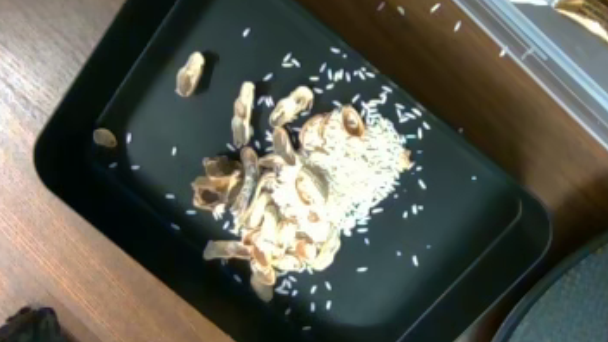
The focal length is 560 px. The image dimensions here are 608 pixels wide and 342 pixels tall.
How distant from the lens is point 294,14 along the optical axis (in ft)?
1.108

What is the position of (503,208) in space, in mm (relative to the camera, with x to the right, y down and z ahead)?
(124, 23, 341)

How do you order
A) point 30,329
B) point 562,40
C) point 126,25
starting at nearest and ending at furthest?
point 30,329
point 562,40
point 126,25

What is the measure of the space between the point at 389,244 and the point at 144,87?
18.9cm

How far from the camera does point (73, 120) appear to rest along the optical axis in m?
0.362

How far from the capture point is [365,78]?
0.338m

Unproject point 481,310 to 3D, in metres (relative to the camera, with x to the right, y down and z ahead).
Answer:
(0.104, 0.081, 0.327)

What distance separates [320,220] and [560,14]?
188mm

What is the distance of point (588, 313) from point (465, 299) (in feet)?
0.255

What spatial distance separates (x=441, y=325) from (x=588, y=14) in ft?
0.665

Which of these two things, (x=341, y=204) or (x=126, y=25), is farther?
(x=341, y=204)

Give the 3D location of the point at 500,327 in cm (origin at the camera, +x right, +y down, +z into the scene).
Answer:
(12.6, 10.0, 35.6)

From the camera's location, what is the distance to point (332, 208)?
359mm

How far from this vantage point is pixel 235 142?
361 mm

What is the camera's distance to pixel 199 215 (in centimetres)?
38.5

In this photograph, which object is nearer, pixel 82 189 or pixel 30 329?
pixel 30 329

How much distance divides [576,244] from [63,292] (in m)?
0.356

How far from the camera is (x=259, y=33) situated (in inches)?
13.58

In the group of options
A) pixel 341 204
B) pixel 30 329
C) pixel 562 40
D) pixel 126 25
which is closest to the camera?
pixel 30 329

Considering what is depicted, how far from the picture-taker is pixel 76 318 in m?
0.429

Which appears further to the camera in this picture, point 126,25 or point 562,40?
point 126,25

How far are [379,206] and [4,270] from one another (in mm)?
283

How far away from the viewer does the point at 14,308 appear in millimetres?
439
